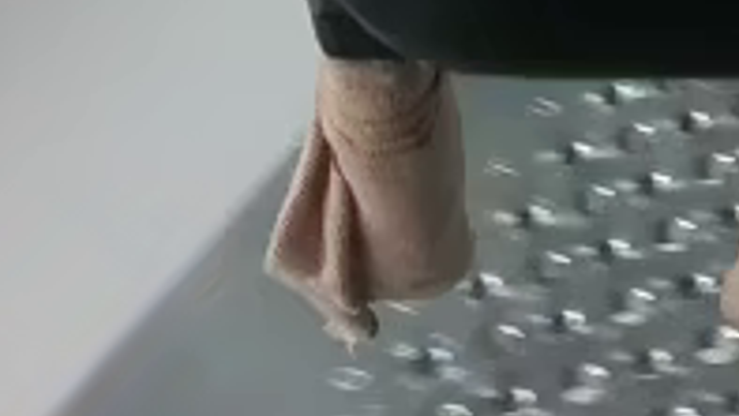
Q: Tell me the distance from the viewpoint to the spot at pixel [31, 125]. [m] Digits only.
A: 0.300
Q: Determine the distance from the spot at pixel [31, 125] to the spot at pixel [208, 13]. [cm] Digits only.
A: 5.2
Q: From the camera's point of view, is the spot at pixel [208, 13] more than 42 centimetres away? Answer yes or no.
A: No
